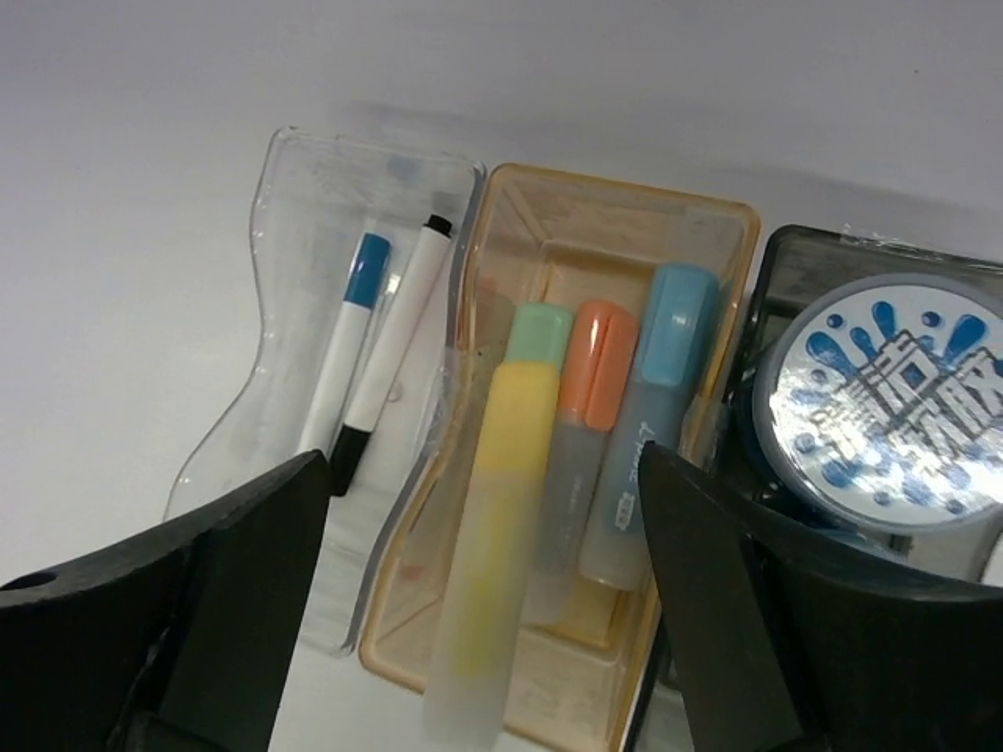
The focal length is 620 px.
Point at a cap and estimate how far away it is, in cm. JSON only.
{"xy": [604, 336], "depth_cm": 21.1}
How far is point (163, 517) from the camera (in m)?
0.29
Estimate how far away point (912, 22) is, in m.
0.22
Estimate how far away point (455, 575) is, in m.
0.19
